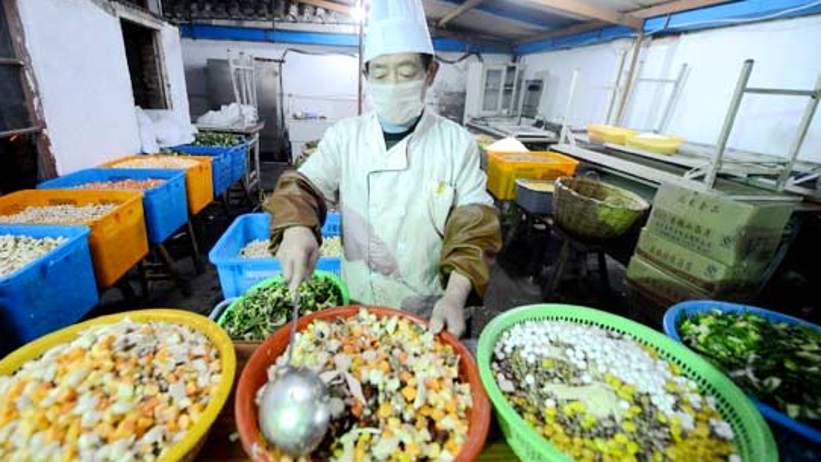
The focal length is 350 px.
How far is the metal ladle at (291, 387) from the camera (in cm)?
80.2
